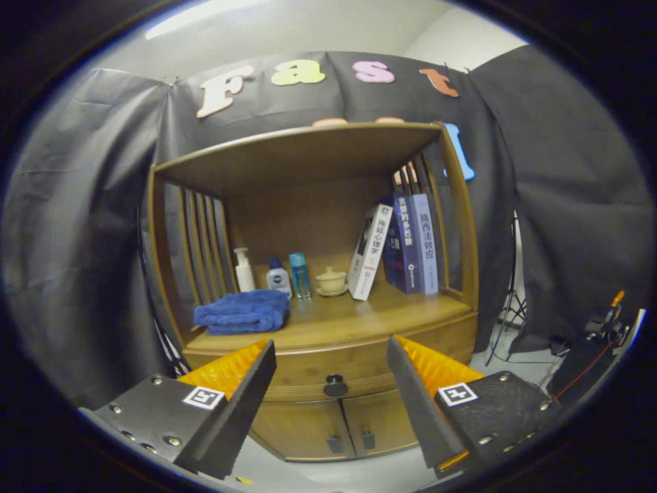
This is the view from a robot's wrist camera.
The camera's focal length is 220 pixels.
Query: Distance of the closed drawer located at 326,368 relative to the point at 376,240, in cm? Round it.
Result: About 33 centimetres
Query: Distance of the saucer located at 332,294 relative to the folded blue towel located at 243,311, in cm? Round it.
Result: About 25 centimetres
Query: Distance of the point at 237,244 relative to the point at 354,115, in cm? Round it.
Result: About 68 centimetres
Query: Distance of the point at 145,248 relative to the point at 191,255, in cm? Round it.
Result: About 40 centimetres
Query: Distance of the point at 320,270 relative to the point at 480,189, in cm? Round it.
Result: About 75 centimetres
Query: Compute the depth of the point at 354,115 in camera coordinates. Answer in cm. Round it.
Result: About 70 centimetres
